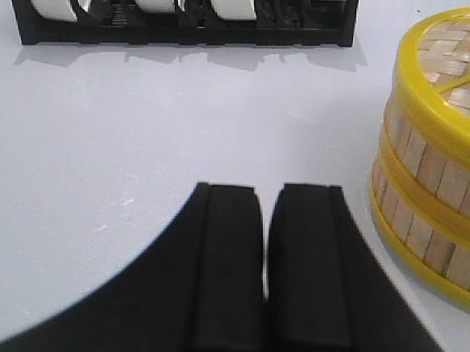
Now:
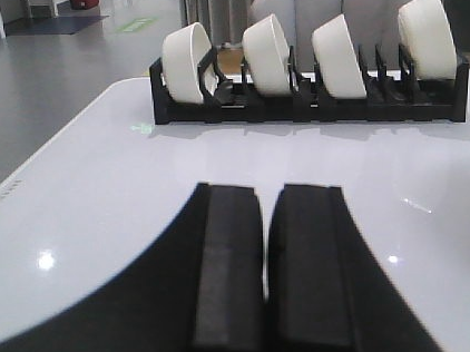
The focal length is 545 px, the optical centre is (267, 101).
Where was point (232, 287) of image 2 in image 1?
on the gripper
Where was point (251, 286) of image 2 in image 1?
on the gripper
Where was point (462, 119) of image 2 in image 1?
[349, 44]
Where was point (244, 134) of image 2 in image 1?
[125, 59]
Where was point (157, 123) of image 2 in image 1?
[24, 43]
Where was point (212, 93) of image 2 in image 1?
[86, 8]
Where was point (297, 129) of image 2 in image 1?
[183, 54]
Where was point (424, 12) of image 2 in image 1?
out of view
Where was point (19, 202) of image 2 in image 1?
out of view
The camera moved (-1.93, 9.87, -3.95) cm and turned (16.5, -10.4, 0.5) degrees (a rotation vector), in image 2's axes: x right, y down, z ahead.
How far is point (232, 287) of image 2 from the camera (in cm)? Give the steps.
Same point in image 1: it moves with the camera, so can't triangulate
Estimated depth ≈ 8.2 cm
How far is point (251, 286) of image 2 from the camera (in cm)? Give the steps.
Same point in image 1: it moves with the camera, so can't triangulate
Estimated depth ≈ 8.4 cm
